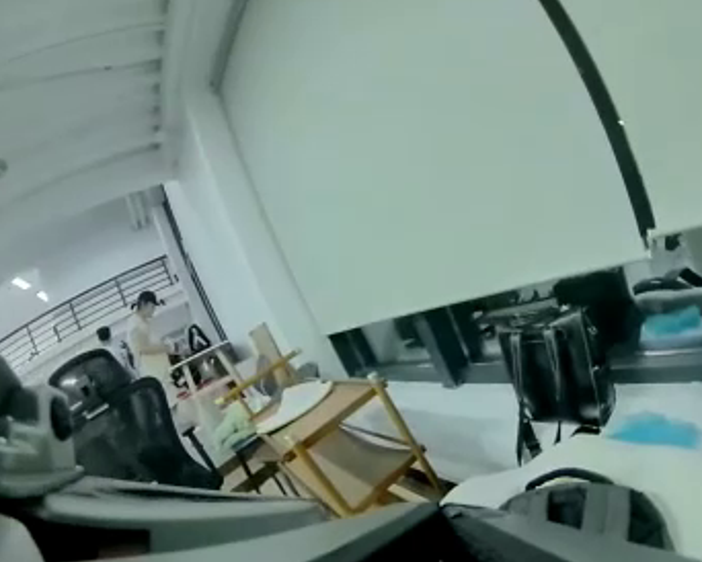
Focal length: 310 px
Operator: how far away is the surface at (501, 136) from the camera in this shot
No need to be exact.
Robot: 25 inches
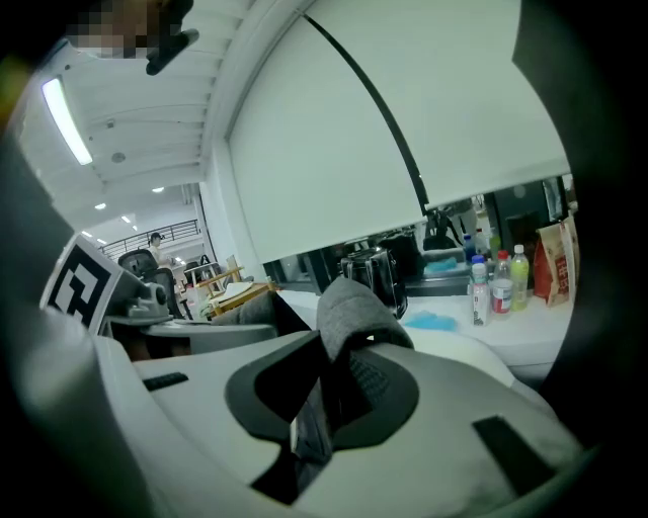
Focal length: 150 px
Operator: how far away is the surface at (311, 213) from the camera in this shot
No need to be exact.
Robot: 35 inches
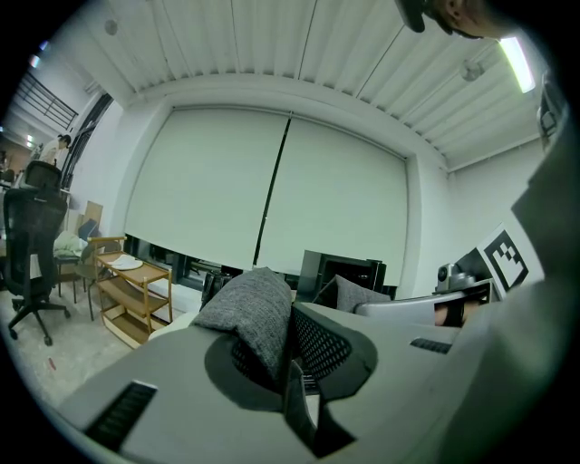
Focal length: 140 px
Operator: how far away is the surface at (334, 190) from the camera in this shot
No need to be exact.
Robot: 52 inches
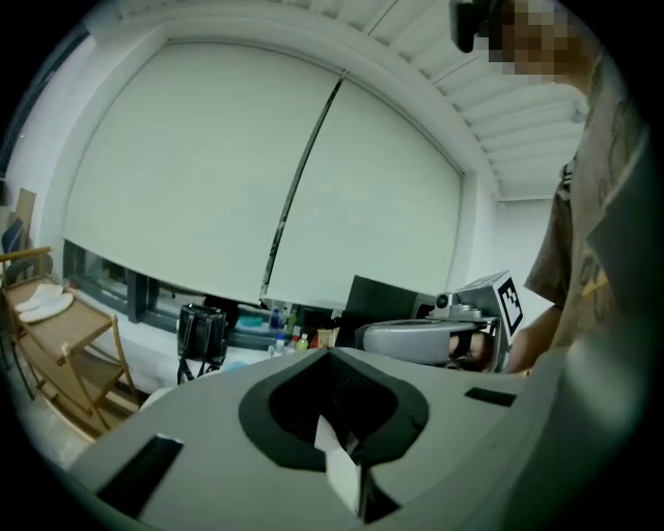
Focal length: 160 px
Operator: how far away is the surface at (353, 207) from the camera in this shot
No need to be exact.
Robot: 37 inches
